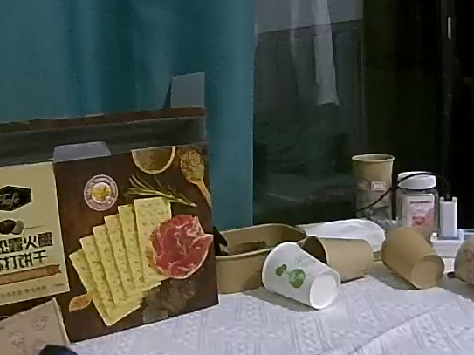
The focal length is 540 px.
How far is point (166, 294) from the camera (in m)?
0.648
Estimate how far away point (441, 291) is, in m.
0.706
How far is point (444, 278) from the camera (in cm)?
74.8
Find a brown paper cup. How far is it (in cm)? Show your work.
Position in the image: (408, 256)
Edges: (386, 238), (441, 276)
Size in pixels = √((441 - 386)² + (276 - 238)²) = 67 px
Physical size ≈ 9.6 cm
Depth = focal length · physical size / size in pixels = 540 · 9.6 / 67 = 77.4 cm
